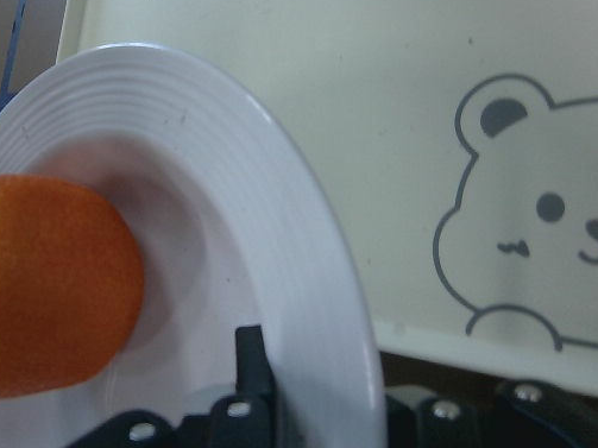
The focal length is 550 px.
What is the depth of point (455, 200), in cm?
22.0
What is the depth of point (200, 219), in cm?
17.5
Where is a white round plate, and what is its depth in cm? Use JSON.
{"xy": [138, 121], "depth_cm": 16.8}
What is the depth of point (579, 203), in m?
0.20
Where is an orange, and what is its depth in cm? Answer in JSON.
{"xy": [21, 278], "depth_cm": 16.2}
